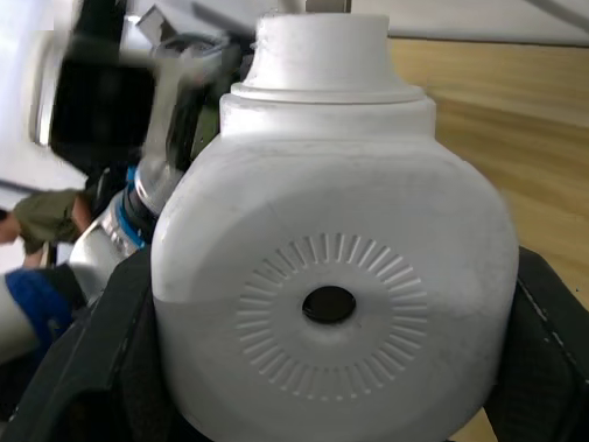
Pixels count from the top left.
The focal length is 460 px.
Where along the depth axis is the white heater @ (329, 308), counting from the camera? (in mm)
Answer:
Depth: 74 millimetres.
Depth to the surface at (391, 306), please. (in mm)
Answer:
Approximately 72 millimetres.
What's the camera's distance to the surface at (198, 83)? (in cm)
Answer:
About 20.2 centimetres.
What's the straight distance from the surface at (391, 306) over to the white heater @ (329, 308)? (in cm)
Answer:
My estimate is 1.0 centimetres.
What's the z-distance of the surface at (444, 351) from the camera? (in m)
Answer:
It's about 0.074 metres away.
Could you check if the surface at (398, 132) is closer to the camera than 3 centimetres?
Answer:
no
